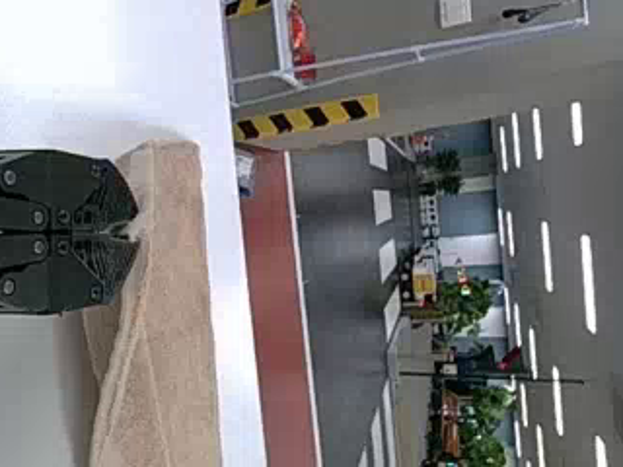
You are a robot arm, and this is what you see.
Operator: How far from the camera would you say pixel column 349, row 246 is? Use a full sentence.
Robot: The camera is separated from pixel column 349, row 246 by 4.83 metres.
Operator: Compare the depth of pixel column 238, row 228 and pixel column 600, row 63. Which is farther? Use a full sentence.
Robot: For pixel column 238, row 228 versus pixel column 600, row 63, the deeper object is pixel column 600, row 63.
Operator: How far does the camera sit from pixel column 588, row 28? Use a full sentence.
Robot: Pixel column 588, row 28 appears at a camera distance of 1.69 metres.
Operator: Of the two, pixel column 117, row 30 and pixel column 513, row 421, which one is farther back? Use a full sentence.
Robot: Of the pair pixel column 117, row 30 and pixel column 513, row 421, the one farther out is pixel column 513, row 421.
